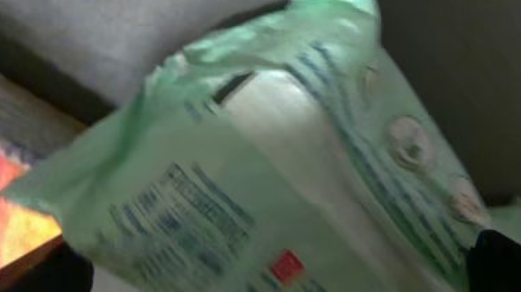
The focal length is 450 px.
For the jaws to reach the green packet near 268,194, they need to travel 0.000 meters left, 0.024 meters up and 0.009 meters back.
